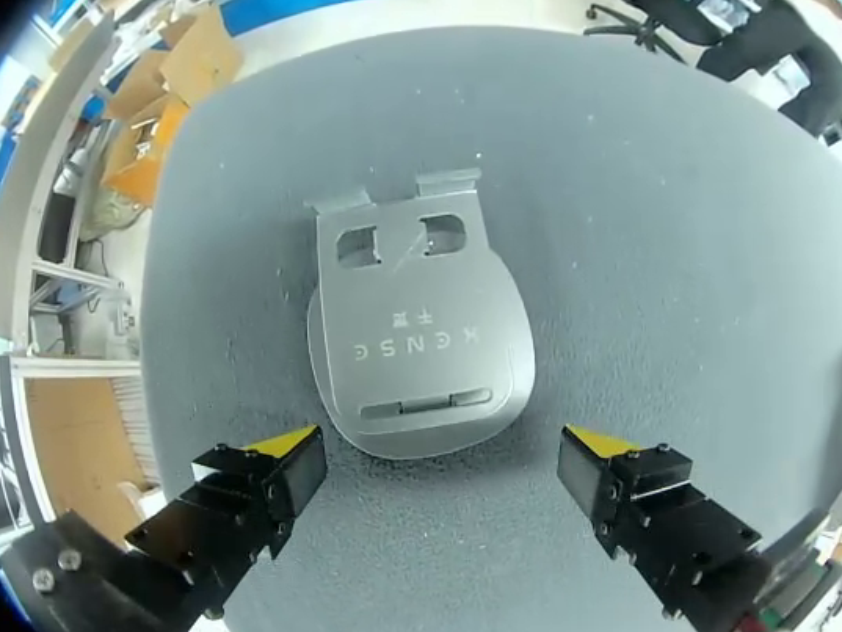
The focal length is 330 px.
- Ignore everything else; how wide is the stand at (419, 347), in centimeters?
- 8.8 centimeters
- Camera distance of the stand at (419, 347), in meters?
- 0.105 meters
